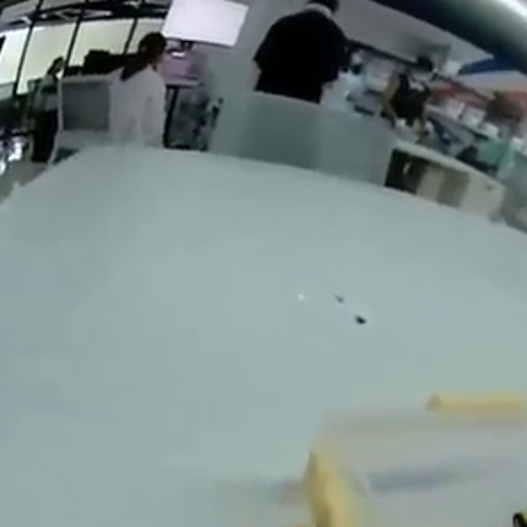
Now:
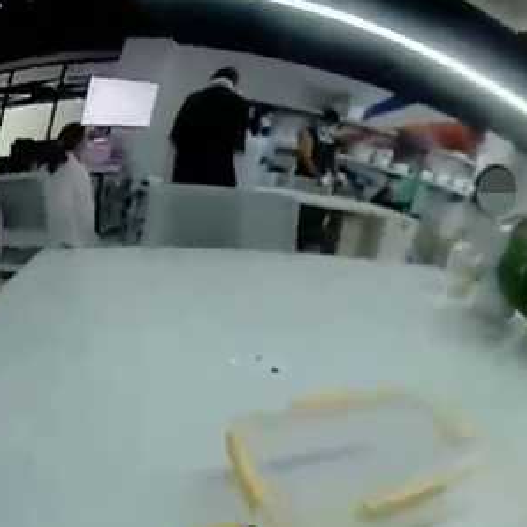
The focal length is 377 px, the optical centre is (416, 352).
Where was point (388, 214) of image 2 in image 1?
[472, 173]
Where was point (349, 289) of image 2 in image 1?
[445, 238]
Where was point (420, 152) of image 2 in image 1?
[512, 119]
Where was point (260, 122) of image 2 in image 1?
[352, 58]
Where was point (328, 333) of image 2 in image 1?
[425, 285]
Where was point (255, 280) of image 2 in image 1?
[339, 207]
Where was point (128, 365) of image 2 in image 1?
[158, 284]
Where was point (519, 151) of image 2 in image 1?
out of view
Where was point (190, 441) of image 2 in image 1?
[226, 415]
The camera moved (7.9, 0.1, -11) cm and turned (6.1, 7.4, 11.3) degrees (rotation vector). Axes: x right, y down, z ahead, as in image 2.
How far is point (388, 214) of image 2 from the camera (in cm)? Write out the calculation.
Same point in image 1: (472, 173)
Lens distortion: too large to triangulate
Depth by eye ≈ 319.7 cm
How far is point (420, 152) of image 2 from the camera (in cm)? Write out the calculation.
Same point in image 1: (512, 119)
Lens distortion: too large to triangulate
Depth by eye ≈ 414.8 cm
